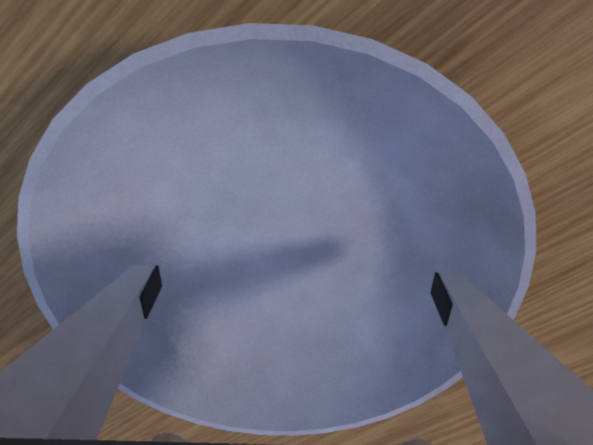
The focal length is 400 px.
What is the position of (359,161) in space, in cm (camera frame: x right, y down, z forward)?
(2.1, -2.0, 13.5)

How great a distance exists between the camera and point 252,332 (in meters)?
0.172

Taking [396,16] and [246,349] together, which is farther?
[246,349]

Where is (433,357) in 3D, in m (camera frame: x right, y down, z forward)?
(0.051, 0.050, 0.151)

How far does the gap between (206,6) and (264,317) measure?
0.118 metres

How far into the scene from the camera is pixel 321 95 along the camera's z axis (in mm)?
114

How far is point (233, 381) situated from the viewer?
16.9 cm

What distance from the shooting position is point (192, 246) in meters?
0.153

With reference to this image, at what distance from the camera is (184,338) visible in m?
0.164

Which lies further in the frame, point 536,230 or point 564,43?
point 536,230

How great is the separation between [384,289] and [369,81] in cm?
8.6

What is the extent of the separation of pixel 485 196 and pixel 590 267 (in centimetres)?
8.3

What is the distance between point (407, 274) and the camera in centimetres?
15.4

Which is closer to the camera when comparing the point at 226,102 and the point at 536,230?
the point at 226,102

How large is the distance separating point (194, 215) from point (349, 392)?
95 millimetres

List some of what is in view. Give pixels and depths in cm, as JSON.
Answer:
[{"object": "bowl", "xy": [278, 222], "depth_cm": 14.8}]

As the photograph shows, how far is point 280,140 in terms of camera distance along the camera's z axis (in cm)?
13.1

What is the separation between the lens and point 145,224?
0.470 ft
